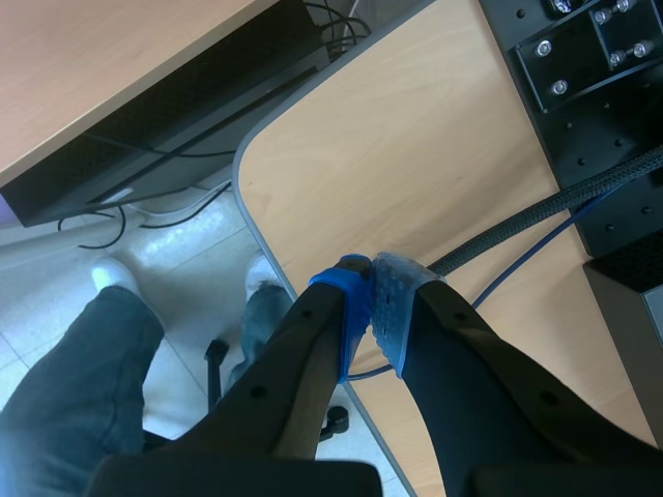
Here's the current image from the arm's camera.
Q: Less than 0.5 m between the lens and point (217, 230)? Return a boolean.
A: False
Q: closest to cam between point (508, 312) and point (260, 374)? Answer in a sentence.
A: Point (508, 312) and point (260, 374) differ in depth, and the closer of them is point (260, 374).
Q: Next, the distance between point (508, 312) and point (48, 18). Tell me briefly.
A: From point (508, 312) to point (48, 18) it is 0.460 m.
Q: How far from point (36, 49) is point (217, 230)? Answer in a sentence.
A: The real-world distance between point (217, 230) and point (36, 49) is approximately 0.784 m.
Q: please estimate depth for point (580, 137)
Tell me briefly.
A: Judging by eye, point (580, 137) is 0.314 m from the camera.
